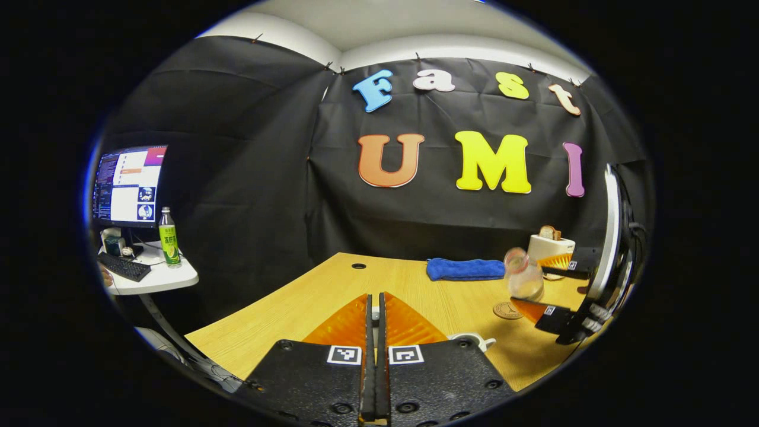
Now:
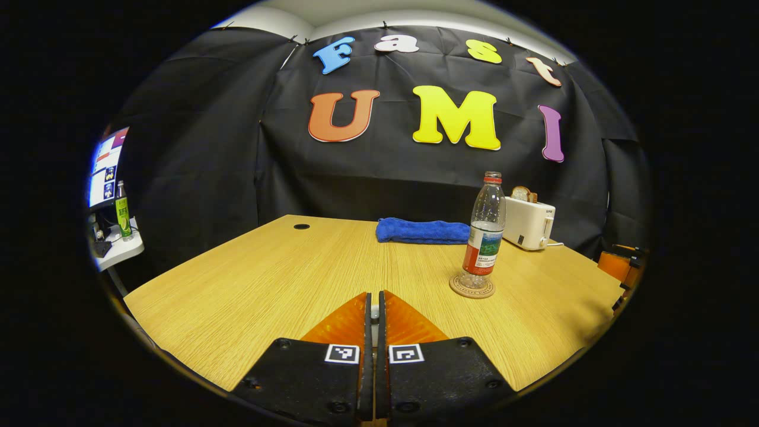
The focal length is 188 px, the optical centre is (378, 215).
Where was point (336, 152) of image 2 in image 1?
[387, 197]
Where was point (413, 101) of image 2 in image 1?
[455, 148]
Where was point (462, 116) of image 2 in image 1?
[498, 162]
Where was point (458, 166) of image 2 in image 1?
[495, 211]
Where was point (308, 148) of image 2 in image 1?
[359, 191]
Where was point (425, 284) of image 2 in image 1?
[476, 316]
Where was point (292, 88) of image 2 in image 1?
[337, 125]
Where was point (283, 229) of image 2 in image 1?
[342, 268]
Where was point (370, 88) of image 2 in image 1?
[415, 132]
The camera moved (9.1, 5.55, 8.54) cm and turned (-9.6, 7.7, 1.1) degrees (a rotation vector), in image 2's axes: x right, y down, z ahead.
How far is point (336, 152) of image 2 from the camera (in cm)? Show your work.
Match in image 1: (387, 197)
Lens distortion: too large to triangulate
Estimated depth ≈ 66.9 cm
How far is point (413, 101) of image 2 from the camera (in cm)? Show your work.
Match in image 1: (455, 148)
Lens distortion: too large to triangulate
Estimated depth ≈ 59.0 cm
